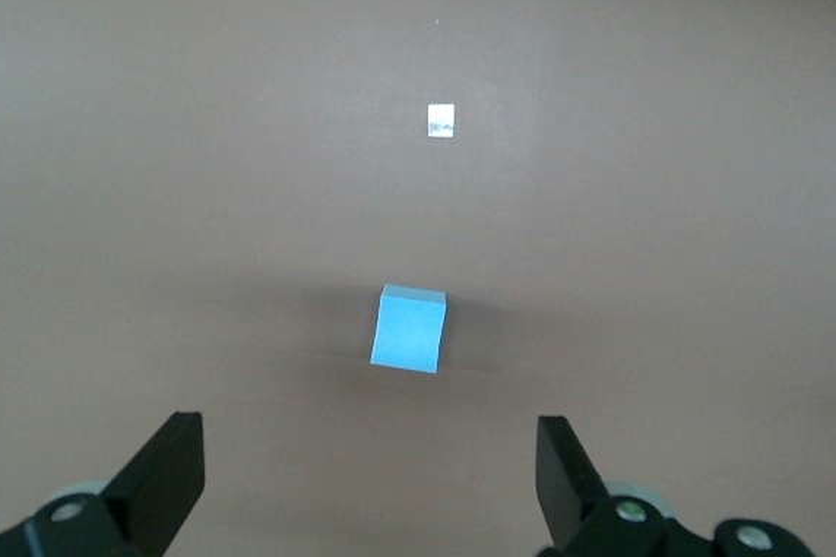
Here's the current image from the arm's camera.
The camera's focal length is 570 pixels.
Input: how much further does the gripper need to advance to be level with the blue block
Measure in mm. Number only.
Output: 328
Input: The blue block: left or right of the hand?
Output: right
